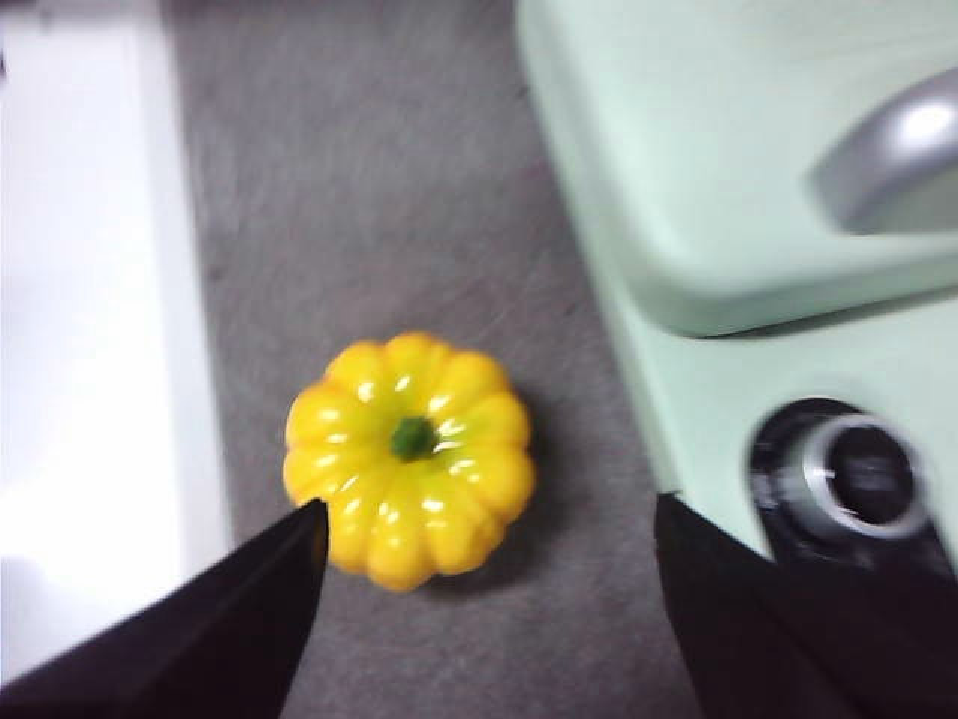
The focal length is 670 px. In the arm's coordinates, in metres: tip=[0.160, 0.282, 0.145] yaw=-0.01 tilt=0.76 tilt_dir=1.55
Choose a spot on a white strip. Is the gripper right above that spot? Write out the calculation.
White strip: pixel (75, 345)
Spot straight below the gripper: (488, 576)
Gap right in the image ≈ -0.161 m
Gap up in the image ≈ 0.084 m
Image right, in the arm's axes = (cos(yaw), sin(yaw)) = (cos(-0.01), sin(-0.01)) = (1.000, -0.010)
Image up, in the arm's axes = (-sin(yaw), cos(yaw)) = (0.010, 1.000)
Move = gap right × image right + gap up × image up = -0.161 × (1.000, -0.010) + 0.084 × (0.010, 1.000) = (-0.160, 0.086) m
Goal = tip + move = (0.160, 0.282) + (-0.160, 0.086) = (0.000, 0.368) m
Distance to move = √((-0.160)² + 0.086²) = 0.182 m
Lined up (within 0.02 m)? 0.182 ≥ 0.02, so no
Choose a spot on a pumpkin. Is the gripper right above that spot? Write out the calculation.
Pumpkin: pixel (410, 454)
Spot straight below the gripper: (488, 576)
Gap right in the image ≈ -0.023 m
Gap up in the image ≈ 0.031 m
Image right, in the arm's axes = (cos(yaw), sin(yaw)) = (cos(-0.01), sin(-0.01)) = (1.000, -0.010)
Image up, in the arm's axes = (-sin(yaw), cos(yaw)) = (0.010, 1.000)
Move = gap right × image right + gap up × image up = -0.023 × (1.000, -0.010) + 0.031 × (0.010, 1.000) = (-0.023, 0.031) m
Goal = tip + move = (0.160, 0.282) + (-0.023, 0.031) = (0.137, 0.313) m
Distance to move = √((-0.023)² + 0.031²) = 0.039 m
Lined up (within 0.02 m)? 0.039 ≥ 0.02, so no
